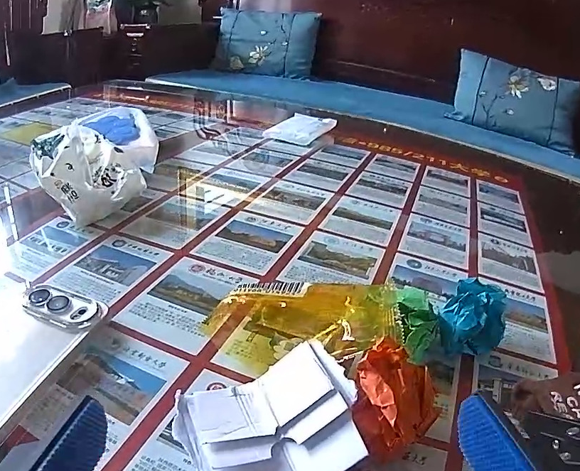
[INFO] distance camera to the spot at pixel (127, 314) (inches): 12
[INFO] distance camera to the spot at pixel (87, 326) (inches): 10
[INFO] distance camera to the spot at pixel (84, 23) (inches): 72
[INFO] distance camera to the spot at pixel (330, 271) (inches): 15
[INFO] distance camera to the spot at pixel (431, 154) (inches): 29
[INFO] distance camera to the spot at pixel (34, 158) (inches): 16
